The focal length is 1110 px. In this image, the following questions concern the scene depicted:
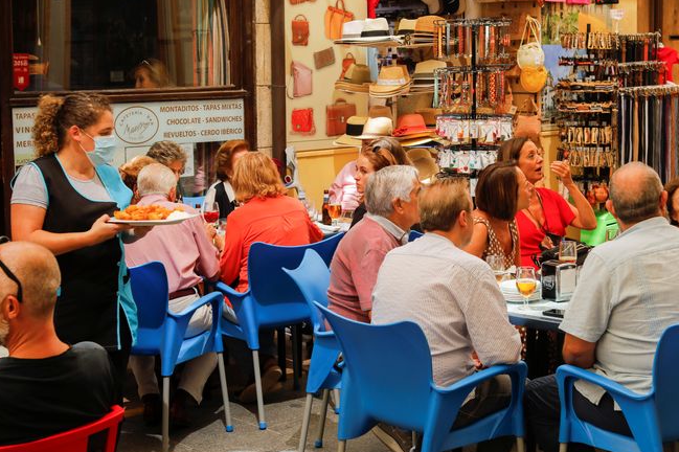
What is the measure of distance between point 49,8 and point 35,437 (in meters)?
5.49

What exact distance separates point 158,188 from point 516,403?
7.98ft

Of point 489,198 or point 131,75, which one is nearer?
point 489,198

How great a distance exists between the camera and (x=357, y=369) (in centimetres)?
415

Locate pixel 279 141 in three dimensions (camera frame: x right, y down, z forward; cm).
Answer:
(-49, -69, 909)

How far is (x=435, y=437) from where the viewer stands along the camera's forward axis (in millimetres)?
3992

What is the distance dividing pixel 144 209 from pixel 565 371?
6.13 feet

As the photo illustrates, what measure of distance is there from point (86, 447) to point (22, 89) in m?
5.19

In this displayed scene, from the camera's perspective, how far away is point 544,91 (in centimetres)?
1087

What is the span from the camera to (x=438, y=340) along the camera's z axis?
13.3ft

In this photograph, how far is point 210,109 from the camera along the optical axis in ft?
28.9

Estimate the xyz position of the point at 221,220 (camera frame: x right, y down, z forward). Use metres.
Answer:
(-0.81, -0.04, 7.65)

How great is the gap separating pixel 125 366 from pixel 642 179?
2.29 meters

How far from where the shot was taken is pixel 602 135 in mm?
10024

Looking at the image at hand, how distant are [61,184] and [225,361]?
2399 millimetres

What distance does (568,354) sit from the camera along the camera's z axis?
4.07 meters

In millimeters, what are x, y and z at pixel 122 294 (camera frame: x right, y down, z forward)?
(-910, 288, 4678)

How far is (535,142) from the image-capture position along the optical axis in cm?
765

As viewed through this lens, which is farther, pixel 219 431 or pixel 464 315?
pixel 219 431

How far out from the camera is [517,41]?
35.1 feet

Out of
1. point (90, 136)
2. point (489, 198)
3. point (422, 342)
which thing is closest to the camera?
point (422, 342)

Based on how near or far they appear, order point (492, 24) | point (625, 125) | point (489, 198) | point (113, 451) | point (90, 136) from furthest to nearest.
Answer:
1. point (625, 125)
2. point (492, 24)
3. point (489, 198)
4. point (90, 136)
5. point (113, 451)

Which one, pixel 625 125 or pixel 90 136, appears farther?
pixel 625 125
